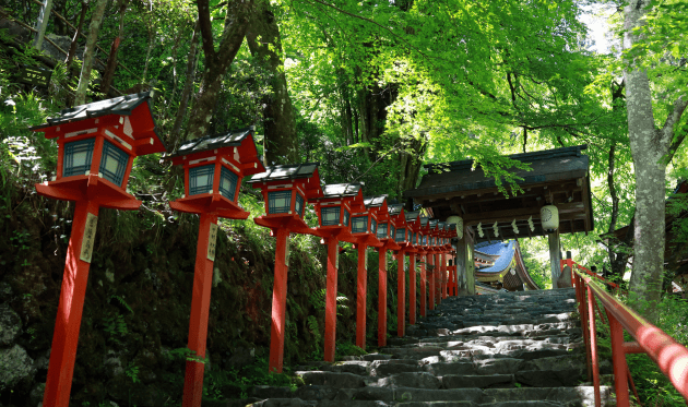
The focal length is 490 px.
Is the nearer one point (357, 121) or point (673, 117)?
point (673, 117)

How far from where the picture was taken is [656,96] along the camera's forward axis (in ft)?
44.6

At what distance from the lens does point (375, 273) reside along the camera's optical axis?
11.1 m

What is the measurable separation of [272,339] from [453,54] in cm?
625

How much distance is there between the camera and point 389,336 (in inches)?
401

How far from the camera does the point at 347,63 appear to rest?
32.1 feet

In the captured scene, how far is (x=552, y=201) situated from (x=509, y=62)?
4625mm

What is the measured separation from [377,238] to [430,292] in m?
5.14

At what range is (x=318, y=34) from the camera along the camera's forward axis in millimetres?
12281

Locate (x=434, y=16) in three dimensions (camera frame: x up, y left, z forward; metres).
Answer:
(3.79, -1.83, 9.96)

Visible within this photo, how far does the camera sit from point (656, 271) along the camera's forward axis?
678cm

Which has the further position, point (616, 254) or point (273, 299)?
point (616, 254)

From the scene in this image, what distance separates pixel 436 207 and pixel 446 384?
12246mm

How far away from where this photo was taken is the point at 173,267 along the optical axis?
18.0 feet

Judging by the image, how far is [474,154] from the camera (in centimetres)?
1104

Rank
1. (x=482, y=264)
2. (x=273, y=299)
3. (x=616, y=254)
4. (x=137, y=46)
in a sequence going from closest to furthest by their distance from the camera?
(x=273, y=299) < (x=137, y=46) < (x=616, y=254) < (x=482, y=264)

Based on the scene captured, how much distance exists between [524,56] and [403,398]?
37.8ft

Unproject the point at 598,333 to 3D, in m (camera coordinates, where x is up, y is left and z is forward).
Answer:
(-1.79, -3.51, 6.75)

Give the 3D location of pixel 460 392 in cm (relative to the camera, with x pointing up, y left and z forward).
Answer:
(-199, -122, 516)

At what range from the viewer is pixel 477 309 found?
12.2 metres

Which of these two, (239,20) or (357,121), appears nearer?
(239,20)

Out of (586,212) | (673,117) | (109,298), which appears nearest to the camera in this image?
(109,298)

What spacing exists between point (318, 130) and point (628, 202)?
12.8 m
